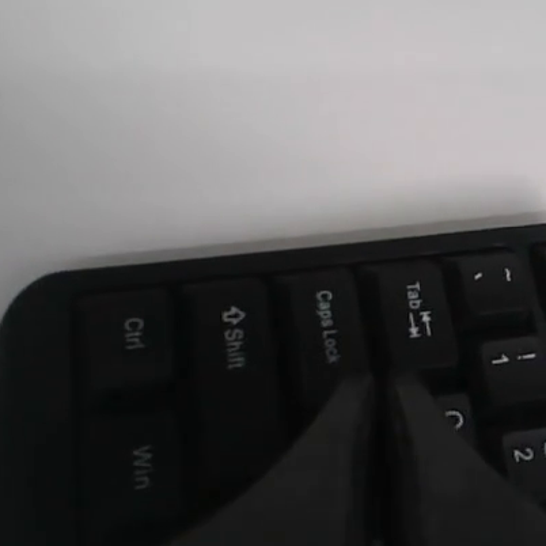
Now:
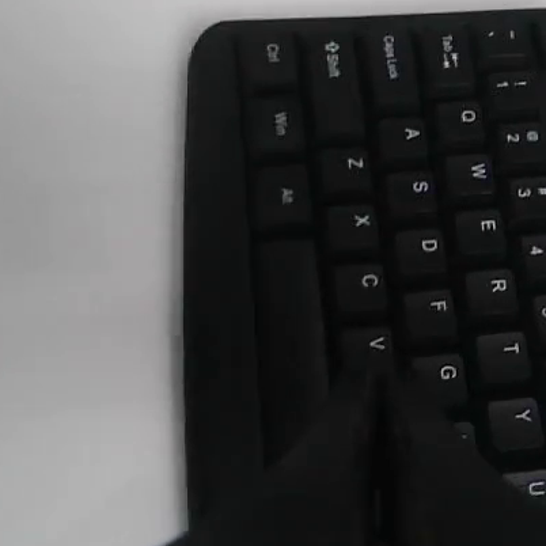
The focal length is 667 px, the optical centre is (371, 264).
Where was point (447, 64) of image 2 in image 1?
[415, 331]
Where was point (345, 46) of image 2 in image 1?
[255, 311]
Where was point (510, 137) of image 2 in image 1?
[518, 453]
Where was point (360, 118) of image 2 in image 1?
[280, 440]
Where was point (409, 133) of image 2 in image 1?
hidden
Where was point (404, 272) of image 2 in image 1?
out of view
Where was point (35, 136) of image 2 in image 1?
out of view
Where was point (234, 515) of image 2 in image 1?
on the gripper
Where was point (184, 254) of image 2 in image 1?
out of view
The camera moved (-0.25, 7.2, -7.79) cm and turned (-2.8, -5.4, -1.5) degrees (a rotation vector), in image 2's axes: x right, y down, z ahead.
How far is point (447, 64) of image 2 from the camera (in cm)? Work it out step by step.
Match in image 1: (415, 331)
Lens distortion: small
Without the rotation = (415, 331) rotated by (2.8, 5.4, 1.5) degrees = (477, 301)
Shift in y = 301 − 64 = 237 px
Pixels from centre = 301 − 264 = 37 px
Depth = (focal length × move down − pixels from centre × move ahead) ÷ shift = (667 × 7.2 − 37 × (-7.79)) ÷ 237 = (4802.4 − (-288.23)) ÷ 237 = 5090.63 ÷ 237 = 21.5 cm
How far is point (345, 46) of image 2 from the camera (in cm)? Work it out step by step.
Match in image 1: (255, 311)
Lens distortion: small
Without the rotation = (255, 311) rotated by (2.8, 5.4, 1.5) degrees = (318, 276)
Shift in y = 276 − 46 = 230 px
Pixels from centre = 276 − 264 = 12 px
Depth = (focal length × move down − pixels from centre × move ahead) ÷ shift = (667 × 7.2 − 12 × (-7.79)) ÷ 230 = (4802.4 − (-93.48)) ÷ 230 = 4895.88 ÷ 230 = 21.3 cm
